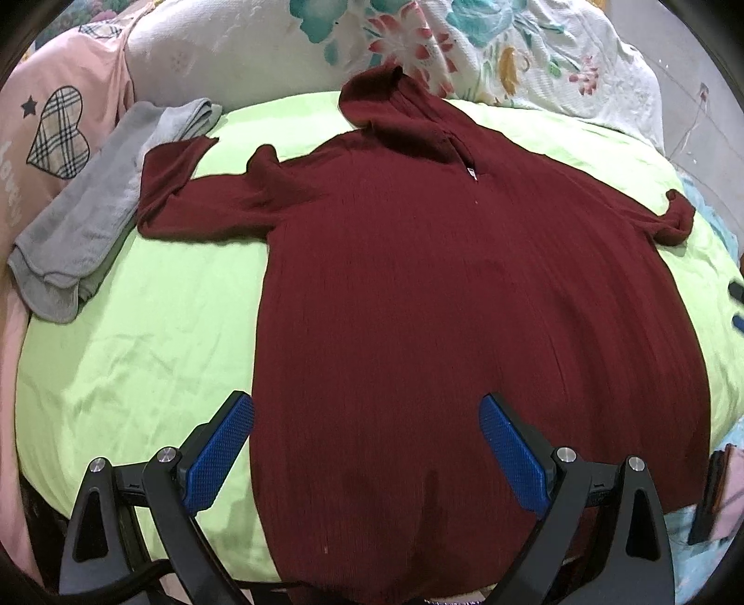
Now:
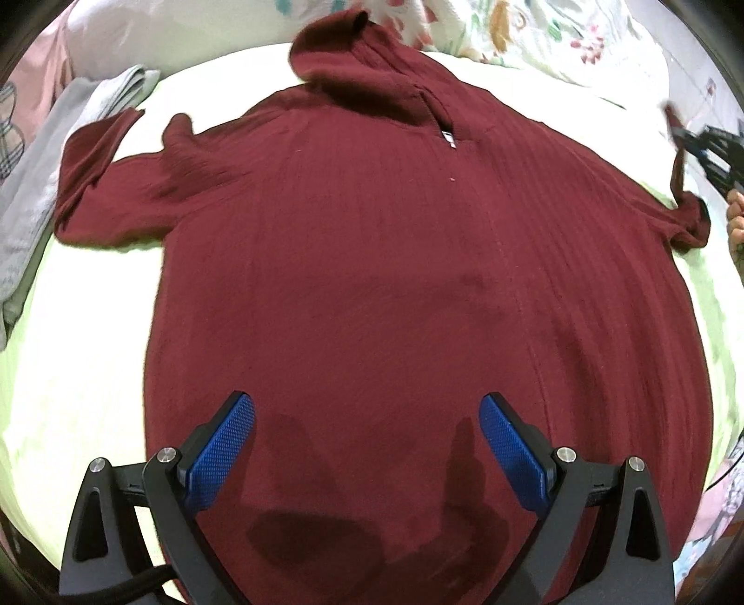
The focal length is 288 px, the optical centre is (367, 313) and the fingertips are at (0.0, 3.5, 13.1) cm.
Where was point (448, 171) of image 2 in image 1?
[473, 197]
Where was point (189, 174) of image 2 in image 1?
[280, 191]
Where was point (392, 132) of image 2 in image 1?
[429, 169]
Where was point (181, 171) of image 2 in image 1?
[272, 189]
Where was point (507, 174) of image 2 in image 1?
[517, 198]
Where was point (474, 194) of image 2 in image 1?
[493, 213]
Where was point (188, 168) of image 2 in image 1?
[278, 187]
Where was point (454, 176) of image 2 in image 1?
[478, 201]
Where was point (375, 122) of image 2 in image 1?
[417, 161]
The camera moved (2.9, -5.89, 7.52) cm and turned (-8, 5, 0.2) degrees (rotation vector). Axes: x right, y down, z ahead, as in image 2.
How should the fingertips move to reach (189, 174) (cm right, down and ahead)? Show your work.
Match in image 1: (280, 191)
Lens distortion: too large to triangulate
Depth by eye ~ 19.4 cm
Right of the camera ~ -15.6 cm
Down from the camera ~ -12.2 cm
From the fingertips = (right, down, depth) - fingertips = (-15.6, -12.2, 19.4) - (0.0, 3.5, 13.1) = (-15.6, -15.7, 6.3) cm
Is that point where the fingertips would close? no
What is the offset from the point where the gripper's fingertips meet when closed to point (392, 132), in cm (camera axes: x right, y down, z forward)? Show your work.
Match in image 1: (429, 169)
Lens distortion: too large to triangulate
Depth by eye ~ 24.7 cm
Right of the camera ~ 2.5 cm
Down from the camera ~ -18.1 cm
From the fingertips = (right, down, depth) - fingertips = (2.5, -18.1, 24.7) - (0.0, 3.5, 13.1) = (2.5, -21.6, 11.6) cm
Is that point where the fingertips would close? no
